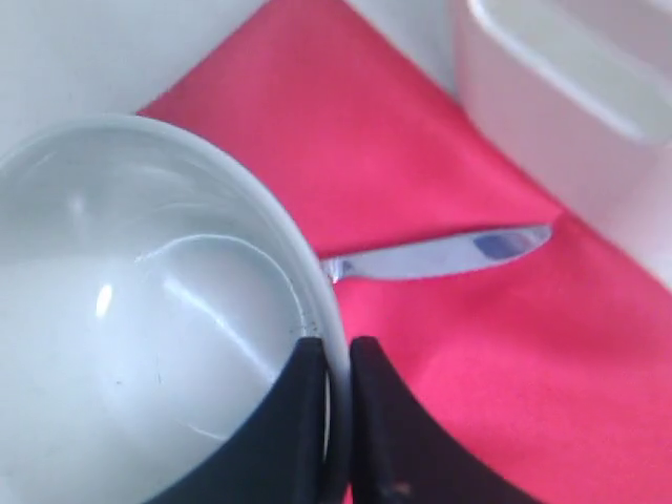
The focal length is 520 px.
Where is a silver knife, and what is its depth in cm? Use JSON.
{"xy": [463, 252], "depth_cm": 24.5}
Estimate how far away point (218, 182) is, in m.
0.163
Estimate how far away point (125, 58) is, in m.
0.353
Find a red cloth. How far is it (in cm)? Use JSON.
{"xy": [538, 357], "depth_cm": 22.4}
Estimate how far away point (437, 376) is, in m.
0.232
